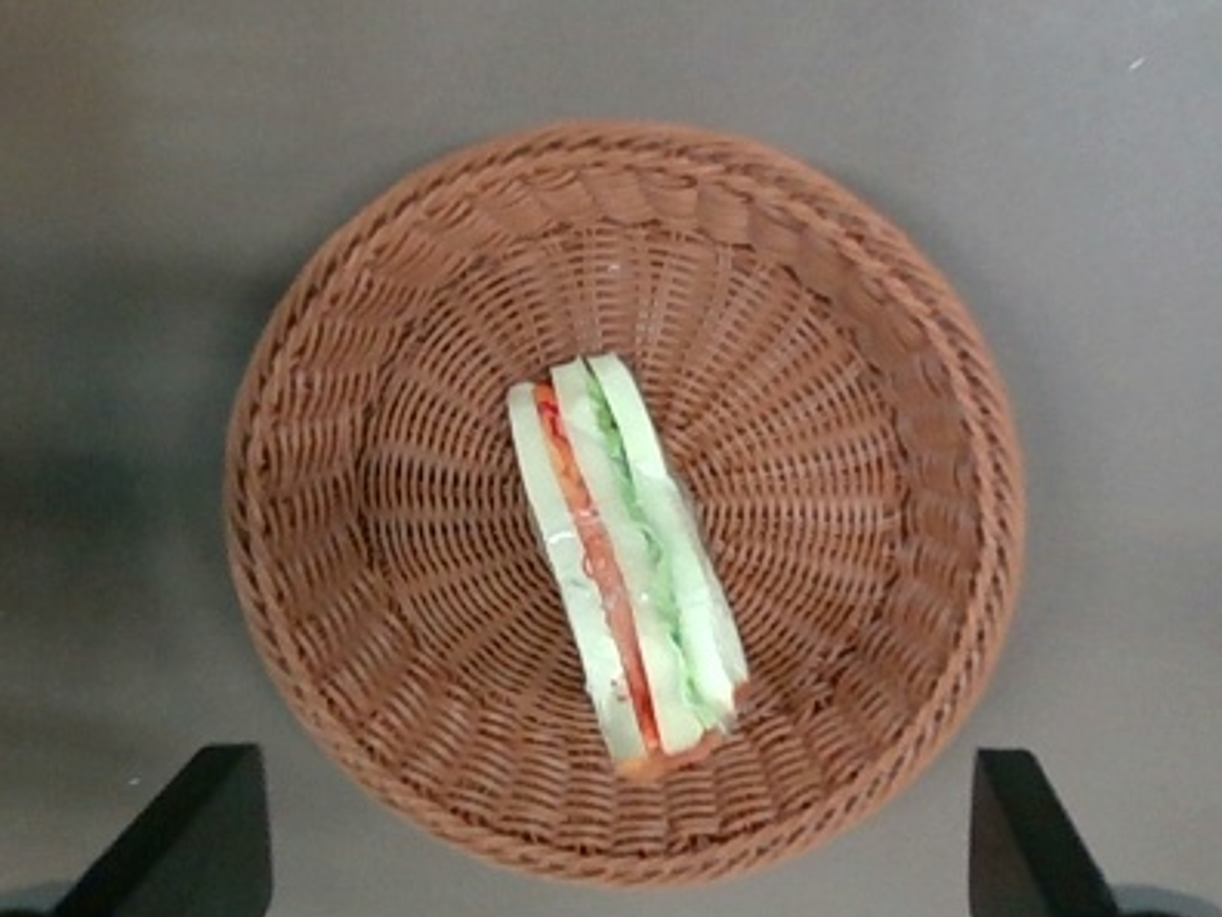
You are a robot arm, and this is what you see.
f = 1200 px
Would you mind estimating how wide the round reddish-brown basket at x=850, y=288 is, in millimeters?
291 mm
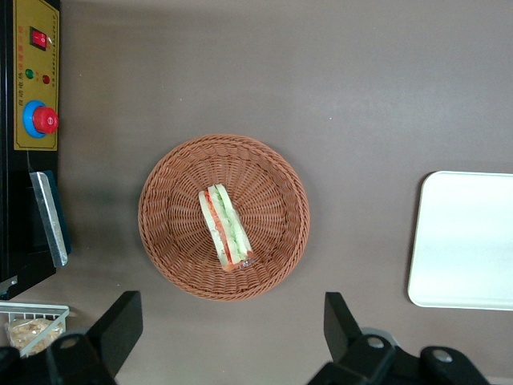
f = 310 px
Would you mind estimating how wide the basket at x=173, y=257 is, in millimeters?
294 mm
